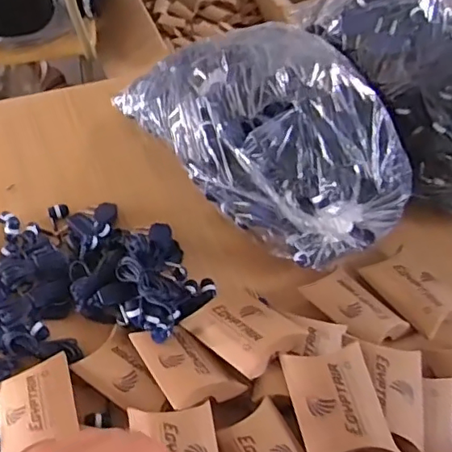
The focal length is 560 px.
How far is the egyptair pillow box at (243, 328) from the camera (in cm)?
40.7
